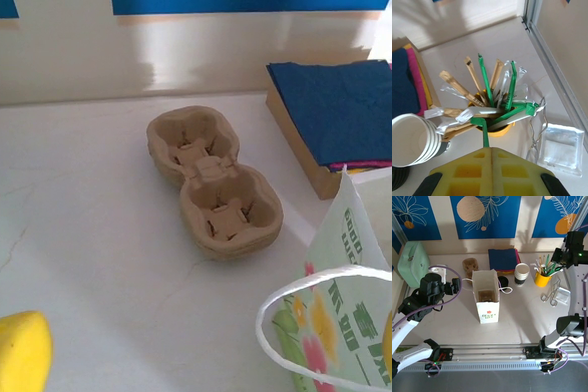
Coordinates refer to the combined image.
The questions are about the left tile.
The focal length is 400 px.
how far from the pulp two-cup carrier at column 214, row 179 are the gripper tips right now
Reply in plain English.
The pulp two-cup carrier at column 214, row 179 sits 0.37 m from the gripper's fingertips.
